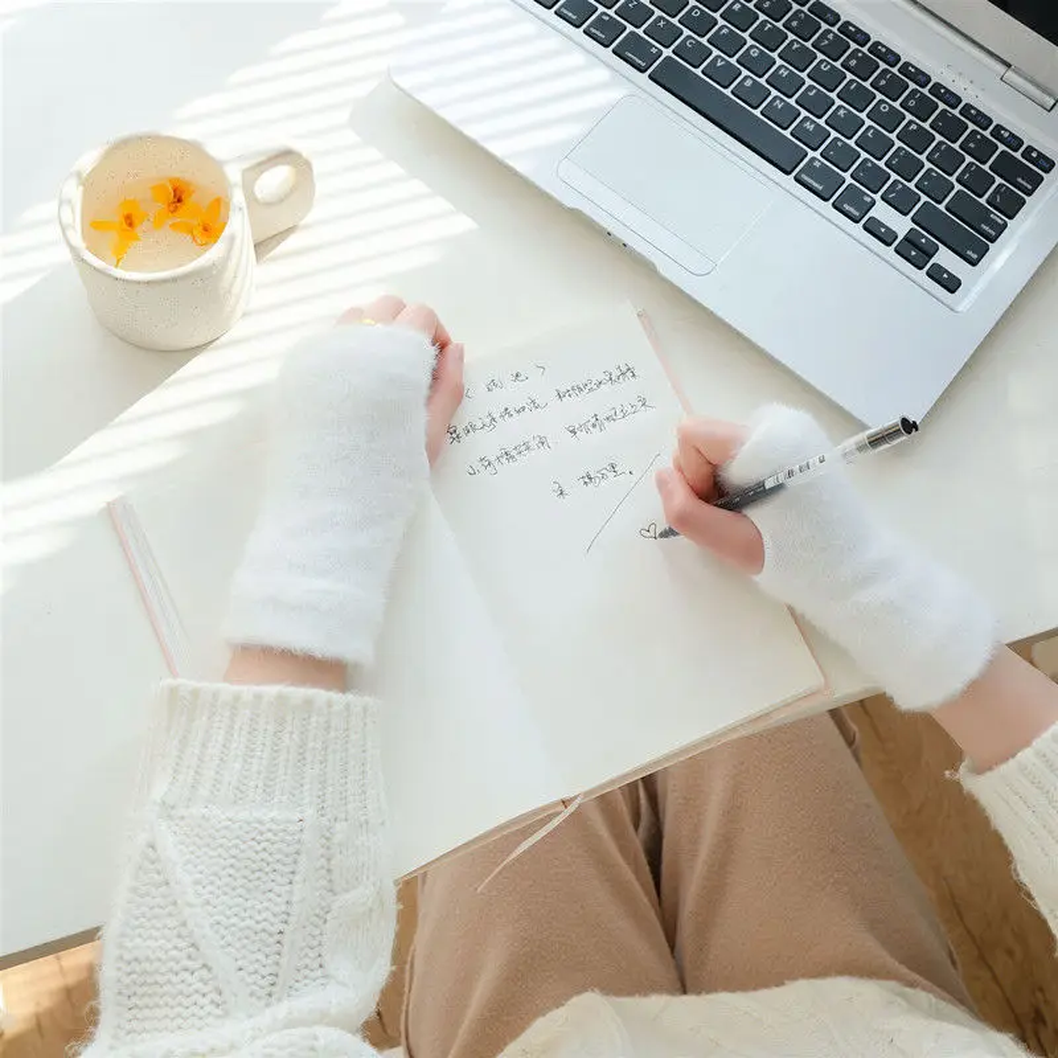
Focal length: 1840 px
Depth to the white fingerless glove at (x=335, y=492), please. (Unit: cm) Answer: about 83 centimetres
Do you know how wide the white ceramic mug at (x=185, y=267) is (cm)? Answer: about 10 centimetres
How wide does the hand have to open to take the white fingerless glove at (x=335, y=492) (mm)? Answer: about 65 millimetres
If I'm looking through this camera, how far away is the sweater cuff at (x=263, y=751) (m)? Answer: about 0.80 metres
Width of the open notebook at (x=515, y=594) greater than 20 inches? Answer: no
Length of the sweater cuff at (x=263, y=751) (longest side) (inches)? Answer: about 4 inches
